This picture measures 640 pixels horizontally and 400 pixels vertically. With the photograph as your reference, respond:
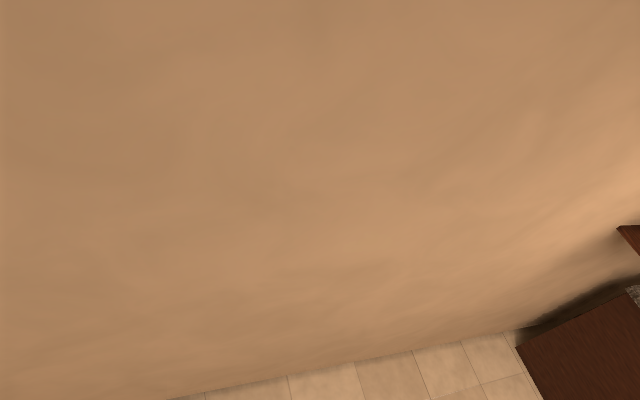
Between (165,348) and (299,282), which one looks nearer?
(299,282)

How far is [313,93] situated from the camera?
67.9cm

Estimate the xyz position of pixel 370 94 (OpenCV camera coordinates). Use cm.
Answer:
(9.5, -19.9, 71.7)

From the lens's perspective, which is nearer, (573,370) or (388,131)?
(388,131)

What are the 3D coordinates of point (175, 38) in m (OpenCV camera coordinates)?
(-0.203, -0.227, 0.536)

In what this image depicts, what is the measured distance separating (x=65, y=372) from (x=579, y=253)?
2.378 meters

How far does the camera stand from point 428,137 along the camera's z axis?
0.868 metres

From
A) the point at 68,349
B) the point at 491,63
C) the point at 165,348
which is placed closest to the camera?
the point at 491,63

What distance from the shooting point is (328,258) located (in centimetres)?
122.8

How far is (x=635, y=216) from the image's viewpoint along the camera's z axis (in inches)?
68.42

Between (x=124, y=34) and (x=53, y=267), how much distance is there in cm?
63.1

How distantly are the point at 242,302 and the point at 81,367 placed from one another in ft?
2.174

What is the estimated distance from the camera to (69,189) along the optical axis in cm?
70.4

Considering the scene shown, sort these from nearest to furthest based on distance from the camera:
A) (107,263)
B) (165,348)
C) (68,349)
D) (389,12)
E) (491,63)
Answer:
(389,12) → (491,63) → (107,263) → (68,349) → (165,348)

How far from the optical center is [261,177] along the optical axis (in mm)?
823

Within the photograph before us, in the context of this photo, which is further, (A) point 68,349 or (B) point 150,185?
(A) point 68,349

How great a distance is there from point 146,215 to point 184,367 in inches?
46.39

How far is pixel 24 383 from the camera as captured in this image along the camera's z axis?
4.502 feet

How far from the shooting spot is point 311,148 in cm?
79.2

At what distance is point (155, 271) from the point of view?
101.0 centimetres

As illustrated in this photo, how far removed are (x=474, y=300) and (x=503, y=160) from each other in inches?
54.08

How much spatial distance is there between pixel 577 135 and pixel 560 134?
0.227 ft

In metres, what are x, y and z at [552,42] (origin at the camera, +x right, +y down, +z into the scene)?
(0.450, -0.305, 0.737)
